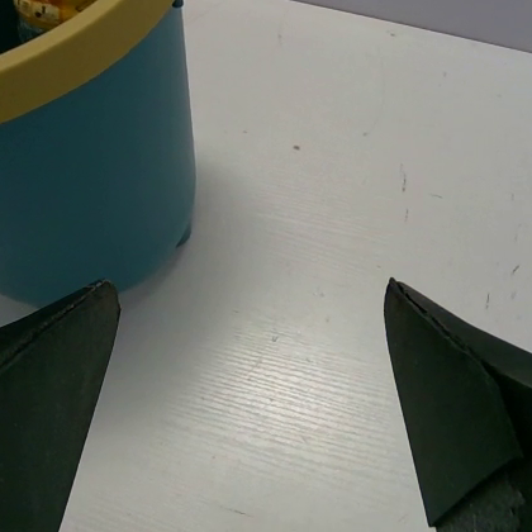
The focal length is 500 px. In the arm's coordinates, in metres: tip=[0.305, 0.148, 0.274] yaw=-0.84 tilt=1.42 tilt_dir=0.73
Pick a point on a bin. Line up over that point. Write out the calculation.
Bin: at (36, 166)
Going straight down, the gripper lands at: (259, 434)
Offset right in the image ~ -0.102 m
Offset up in the image ~ 0.079 m
Image right, in the arm's axes = (cos(yaw), sin(yaw)) = (cos(-0.84), sin(-0.84)) = (0.667, -0.745)
Image up, in the arm's axes = (-sin(yaw), cos(yaw)) = (0.745, 0.667)
Move = offset right * image right + offset up * image up = -0.102 * (0.667, -0.745) + 0.079 * (0.745, 0.667) = (-0.009, 0.129) m
New position = tip + move = (0.305, 0.148) + (-0.009, 0.129) = (0.296, 0.277) m
Length of the move = sqrt((-0.009)**2 + 0.129**2) = 0.129 m
Lined up to begin with (within 0.02 m)? 0.129 >= 0.02, so no
